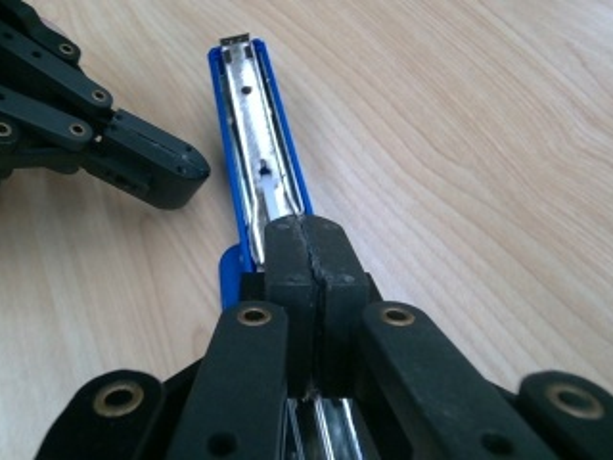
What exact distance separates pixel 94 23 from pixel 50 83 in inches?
5.53

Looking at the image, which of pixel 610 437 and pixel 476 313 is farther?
pixel 476 313

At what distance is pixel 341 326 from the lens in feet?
0.252

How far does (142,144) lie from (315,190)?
74 millimetres

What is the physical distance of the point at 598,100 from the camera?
8.02 inches

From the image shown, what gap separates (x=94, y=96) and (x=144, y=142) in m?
0.025

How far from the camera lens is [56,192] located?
0.606ft

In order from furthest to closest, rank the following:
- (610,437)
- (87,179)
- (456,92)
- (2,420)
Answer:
(456,92), (87,179), (2,420), (610,437)

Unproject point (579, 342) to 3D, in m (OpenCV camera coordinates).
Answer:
(0.092, 0.038, 0.150)

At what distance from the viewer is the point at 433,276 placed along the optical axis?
0.531ft

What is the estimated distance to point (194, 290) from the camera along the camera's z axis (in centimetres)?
16.0

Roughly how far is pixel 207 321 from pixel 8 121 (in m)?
0.093

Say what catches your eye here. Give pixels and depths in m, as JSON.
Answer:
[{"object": "stapler", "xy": [261, 144], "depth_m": 0.151}]

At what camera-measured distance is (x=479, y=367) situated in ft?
0.478

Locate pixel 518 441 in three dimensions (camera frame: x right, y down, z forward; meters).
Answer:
(0.023, 0.023, 0.047)

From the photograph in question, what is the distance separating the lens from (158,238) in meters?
0.172

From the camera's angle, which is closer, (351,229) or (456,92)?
(351,229)

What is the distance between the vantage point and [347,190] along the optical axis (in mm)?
182
